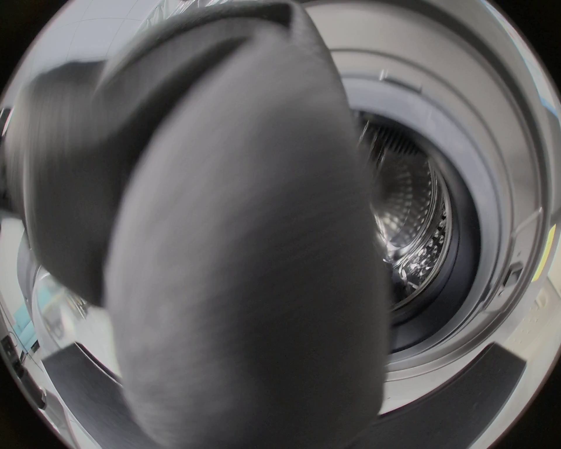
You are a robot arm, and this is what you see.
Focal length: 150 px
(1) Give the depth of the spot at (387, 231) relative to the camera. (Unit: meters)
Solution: 0.350 meters.
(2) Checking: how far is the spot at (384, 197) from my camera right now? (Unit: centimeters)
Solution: 32.6 centimeters.
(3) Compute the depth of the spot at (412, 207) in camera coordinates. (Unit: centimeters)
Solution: 31.0 centimeters.
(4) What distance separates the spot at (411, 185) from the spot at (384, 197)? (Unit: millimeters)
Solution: 78 millimeters.
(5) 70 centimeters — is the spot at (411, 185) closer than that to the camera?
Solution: Yes.
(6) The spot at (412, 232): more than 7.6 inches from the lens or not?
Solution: Yes.
